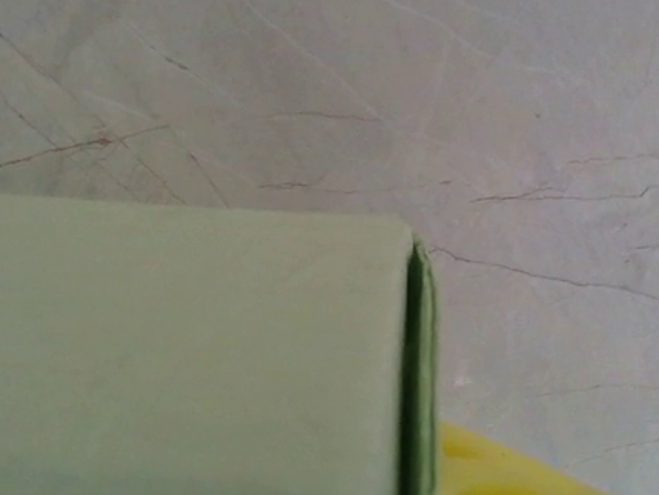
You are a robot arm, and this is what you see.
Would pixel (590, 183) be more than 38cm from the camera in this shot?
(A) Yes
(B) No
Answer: B
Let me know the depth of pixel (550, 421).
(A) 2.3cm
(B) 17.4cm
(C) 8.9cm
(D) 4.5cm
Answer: B
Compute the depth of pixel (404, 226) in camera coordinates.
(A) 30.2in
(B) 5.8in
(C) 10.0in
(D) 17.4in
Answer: B
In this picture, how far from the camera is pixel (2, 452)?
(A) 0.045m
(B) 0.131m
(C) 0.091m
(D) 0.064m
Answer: D
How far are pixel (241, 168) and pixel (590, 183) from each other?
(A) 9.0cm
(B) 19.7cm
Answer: A
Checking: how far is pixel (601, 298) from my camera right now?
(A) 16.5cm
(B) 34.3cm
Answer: A
